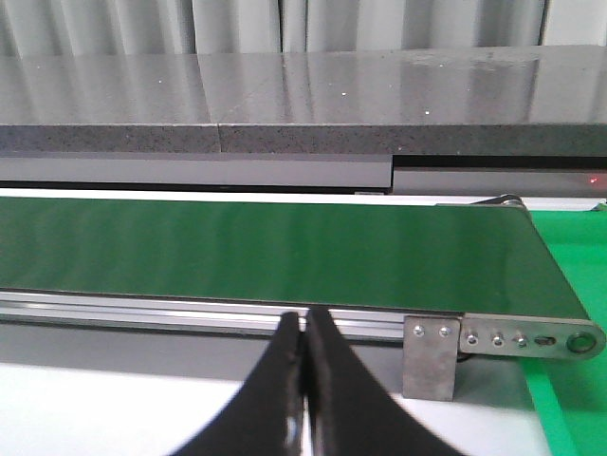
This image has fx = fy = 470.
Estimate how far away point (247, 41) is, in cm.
117.4
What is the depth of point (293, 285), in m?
0.322
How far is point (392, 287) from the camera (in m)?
0.315
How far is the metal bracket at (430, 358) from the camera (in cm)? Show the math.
Physical size ≈ 3.3 cm
Opposite edges: (403, 357), (456, 359)
Apparent size = √((456 - 403)² + (359 - 357)²) = 53 px
Distance = focal length · physical size / apparent size = 470 · 3.3 / 53 = 29.3 cm
